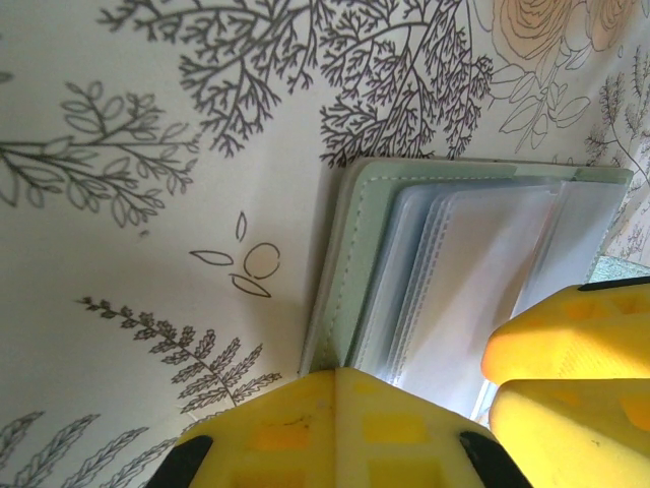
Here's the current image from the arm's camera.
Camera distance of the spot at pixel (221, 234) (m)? approximately 0.064 metres
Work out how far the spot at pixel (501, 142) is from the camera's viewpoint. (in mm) approximately 104 millimetres
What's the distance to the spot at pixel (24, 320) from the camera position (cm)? approximately 5.1 centimetres
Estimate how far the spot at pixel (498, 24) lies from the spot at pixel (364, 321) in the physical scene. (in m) approximately 0.072 metres
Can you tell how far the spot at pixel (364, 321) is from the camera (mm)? approximately 92 millimetres
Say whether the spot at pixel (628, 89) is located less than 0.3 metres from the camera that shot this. yes
